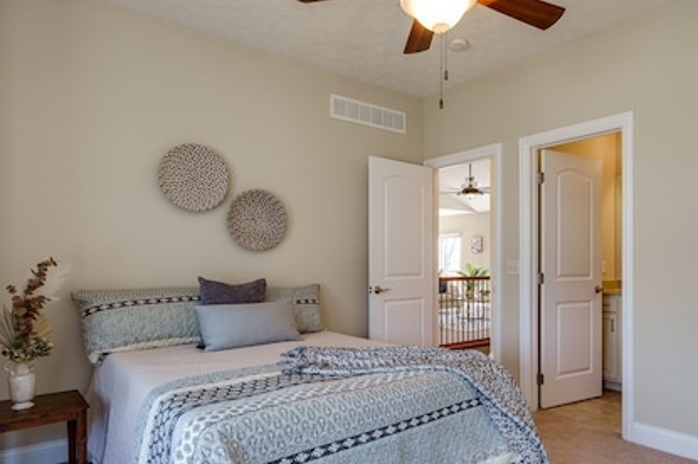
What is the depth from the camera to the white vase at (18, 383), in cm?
230.5
